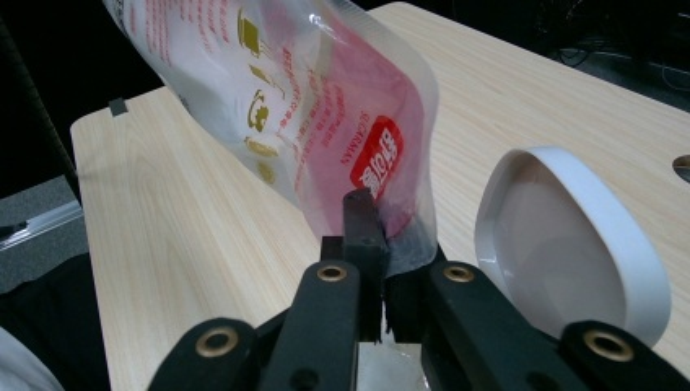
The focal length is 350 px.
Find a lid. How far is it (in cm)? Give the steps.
Location: (568, 259)
Opposite edges: (493, 172), (650, 344)
Span in the image = √((650 - 493)² + (344 - 172)²) = 233 px
Actual span ≈ 7.4 cm
Distance from the camera = focal length × actual span / span in the image = 350 × 7.4 / 233 = 11.1 cm
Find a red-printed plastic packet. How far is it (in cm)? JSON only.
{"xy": [318, 98], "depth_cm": 12.9}
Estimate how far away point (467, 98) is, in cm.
43.8
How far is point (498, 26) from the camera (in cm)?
144.2
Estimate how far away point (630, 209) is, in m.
0.31
